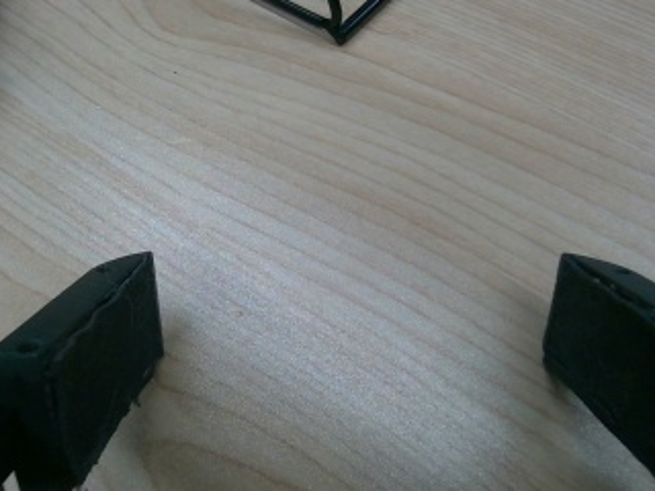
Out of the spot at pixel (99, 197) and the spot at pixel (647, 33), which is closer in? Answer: the spot at pixel (99, 197)
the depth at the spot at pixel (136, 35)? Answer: 141 mm
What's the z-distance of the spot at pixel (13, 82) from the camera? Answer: 132 mm
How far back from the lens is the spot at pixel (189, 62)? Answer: 136 mm
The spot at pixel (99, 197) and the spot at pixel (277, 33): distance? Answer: 76 mm
